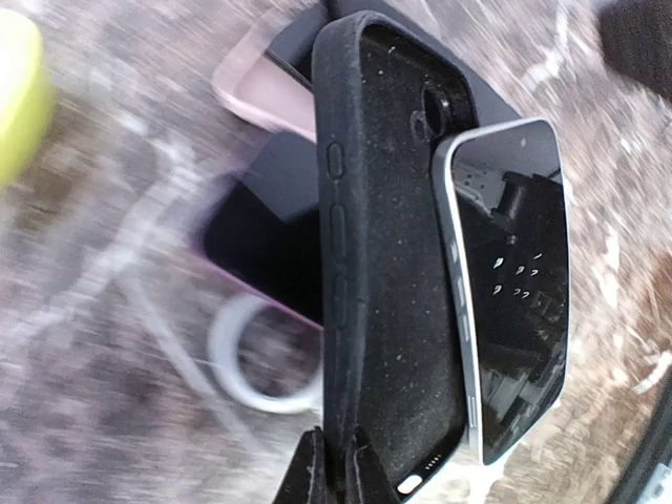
Prompt: Distance between the dark phone at 263,247 and the black case at 384,263 please
Answer in a sentence.
Response: I get 6.1 cm.

Prompt: please estimate depth for the black case at 384,263
Tell me briefly.
Response: 9.0 cm or so.

Prompt: Point 504,459 to point 34,124, how far? Tell me briefly.
Response: ~30.9 cm

Prompt: Which is the far one, point 450,77 or point 532,319? Answer in a sentence.
Response: I'd go with point 532,319.

Prompt: quick check: point 462,312 or point 314,415 closer to cam? Answer in a sentence.
Response: Point 462,312 sits closer.

Prompt: does the dark phone at 263,247 exceed 20 cm in distance from the camera
Response: nope

Prompt: Tell me how far it is between point 532,319 and point 21,311. Tell me briefly.
Response: Somewhere around 24.3 cm.

